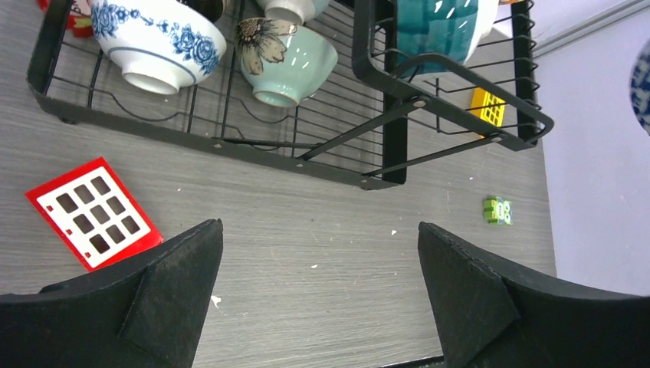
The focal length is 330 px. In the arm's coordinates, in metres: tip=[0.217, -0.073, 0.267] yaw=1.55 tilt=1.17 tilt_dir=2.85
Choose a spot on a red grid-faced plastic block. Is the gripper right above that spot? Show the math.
Red grid-faced plastic block: pixel (86, 205)
Spot straight below the gripper: (197, 246)
Offset right in the image ≈ -0.102 m
Offset up in the image ≈ 0.033 m
Image right, in the arm's axes = (cos(yaw), sin(yaw)) = (cos(1.55), sin(1.55)) = (0.021, 1.000)
Image up, in the arm's axes = (-sin(yaw), cos(yaw)) = (-1.000, 0.021)
Move = offset right × image right + offset up × image up = -0.102 × (0.021, 1.000) + 0.033 × (-1.000, 0.021) = (-0.035, -0.101) m
New position = tip + move = (0.217, -0.073) + (-0.035, -0.101) = (0.182, -0.174) m
Distance to move = √((-0.035)² + (-0.101)²) = 0.107 m
Lined up (within 0.02 m)? 0.107 ≥ 0.02, so no
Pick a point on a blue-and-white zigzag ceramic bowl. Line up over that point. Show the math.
Blue-and-white zigzag ceramic bowl: pixel (443, 26)
Spot straight below the gripper: (197, 246)
Offset right in the image ≈ 0.075 m
Offset up in the image ≈ 0.121 m
Image right, in the arm's axes = (cos(yaw), sin(yaw)) = (cos(1.55), sin(1.55)) = (0.021, 1.000)
Image up, in the arm's axes = (-sin(yaw), cos(yaw)) = (-1.000, 0.021)
Move = offset right × image right + offset up × image up = 0.075 × (0.021, 1.000) + 0.121 × (-1.000, 0.021) = (-0.119, 0.078) m
New position = tip + move = (0.217, -0.073) + (-0.119, 0.078) = (0.098, 0.005) m
Distance to move = √((-0.119)² + 0.078²) = 0.142 m
Lined up before moving (within 0.02 m)? 0.142 ≥ 0.02, so no
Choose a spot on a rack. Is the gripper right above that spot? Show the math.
Rack: pixel (335, 139)
Spot straight below the gripper: (197, 246)
Offset right in the image ≈ 0.089 m
Offset up in the image ≈ 0.096 m
Image right, in the arm's axes = (cos(yaw), sin(yaw)) = (cos(1.55), sin(1.55)) = (0.021, 1.000)
Image up, in the arm's axes = (-sin(yaw), cos(yaw)) = (-1.000, 0.021)
Move = offset right × image right + offset up × image up = 0.089 × (0.021, 1.000) + 0.096 × (-1.000, 0.021) = (-0.094, 0.091) m
New position = tip + move = (0.217, -0.073) + (-0.094, 0.091) = (0.123, 0.018) m
Distance to move = √((-0.094)² + 0.091²) = 0.131 m
Lined up (within 0.02 m)? 0.131 ≥ 0.02, so no
